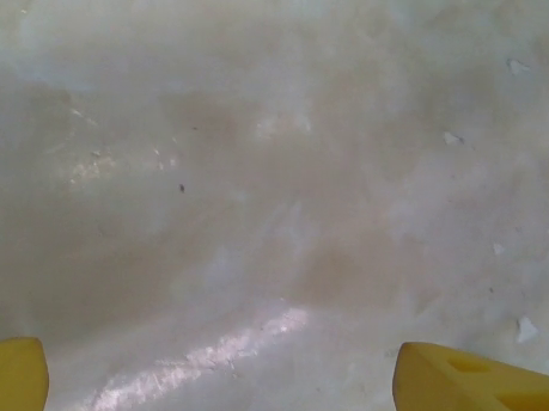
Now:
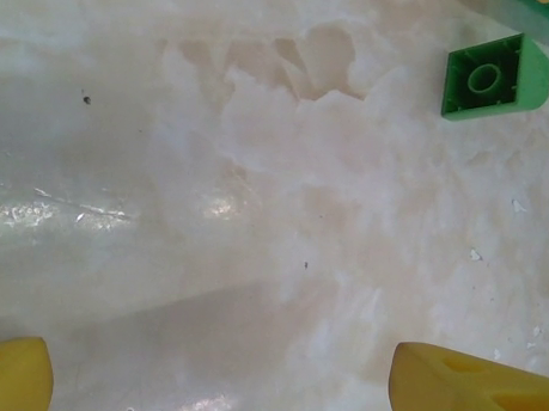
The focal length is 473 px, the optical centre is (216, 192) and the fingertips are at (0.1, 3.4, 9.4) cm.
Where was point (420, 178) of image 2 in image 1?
[348, 57]
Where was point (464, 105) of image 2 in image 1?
out of view
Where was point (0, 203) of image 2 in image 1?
out of view
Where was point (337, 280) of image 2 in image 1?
[234, 198]
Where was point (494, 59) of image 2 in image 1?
out of view
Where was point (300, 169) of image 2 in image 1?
[153, 76]
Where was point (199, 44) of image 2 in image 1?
out of view
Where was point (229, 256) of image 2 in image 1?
[62, 194]
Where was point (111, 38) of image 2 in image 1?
out of view
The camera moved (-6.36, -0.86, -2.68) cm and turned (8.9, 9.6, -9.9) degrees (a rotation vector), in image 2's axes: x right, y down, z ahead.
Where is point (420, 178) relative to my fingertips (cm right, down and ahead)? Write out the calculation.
In image 1: (348, 57)
Lens distortion: small
Corrected for the turn = (348, 57) rotated by (-8.9, -9.6, 9.9) degrees = (277, 153)
Shift in x = 277 - 420 = -143 px
Pixels from centre = 277 - 216 = 61 px
Depth = (focal length * move right - pixels from centre * move ahead) / shift = (473 * (-6.36) - 61 * (-2.68)) / (-143) = (-3008.28 - (-163.48)) / (-143) = -2844.8 / (-143) = 19.9 cm
Right of the camera = (x - centre x) * depth / focal length = (420 - 216) * 19.9 / 473 = 8.6 cm
Down from the camera = (y - centre y) * depth / focal length = (178 - 192) * 19.9 / 473 = -0.6 cm
Offset = (right, down, depth) - fingertips = (8.6, -0.6, 19.9) - (0.1, 3.4, 9.4) = (8.5, -4.0, 10.5) cm
Between the fingers? no
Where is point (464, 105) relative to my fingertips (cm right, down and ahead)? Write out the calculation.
In image 1: out of view, so can't triangulate
Estimated depth: about 20.8 cm
Right of the camera = (x - centre x) * depth / focal length = (464 - 216) * 20.8 / 473 = 10.9 cm
Down from the camera = (y - centre y) * depth / focal length = (105 - 192) * 20.8 / 473 = -3.8 cm
Offset = (right, down, depth) - fingertips = (10.9, -3.8, 20.8) - (0.1, 3.4, 9.4) = (10.8, -7.2, 11.4) cm
Between the fingers? no
